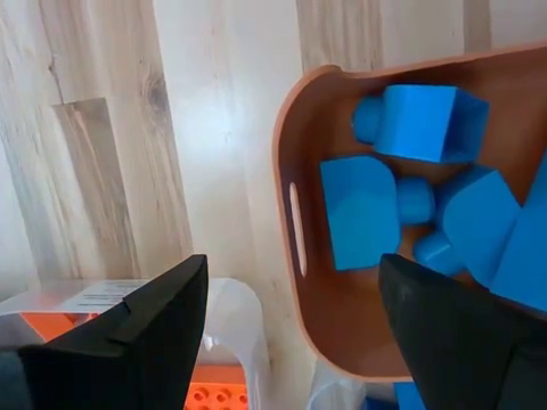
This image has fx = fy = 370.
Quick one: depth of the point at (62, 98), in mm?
Approx. 244 millimetres
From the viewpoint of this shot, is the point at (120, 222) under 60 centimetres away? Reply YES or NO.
YES
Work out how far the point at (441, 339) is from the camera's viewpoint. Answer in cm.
Approx. 7.7 centimetres
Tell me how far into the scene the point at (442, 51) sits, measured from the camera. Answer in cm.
Approx. 21.0 centimetres
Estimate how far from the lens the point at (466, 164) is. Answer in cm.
Approx. 21.2 centimetres
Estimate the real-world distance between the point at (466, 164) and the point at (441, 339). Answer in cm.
Approx. 16.2 centimetres
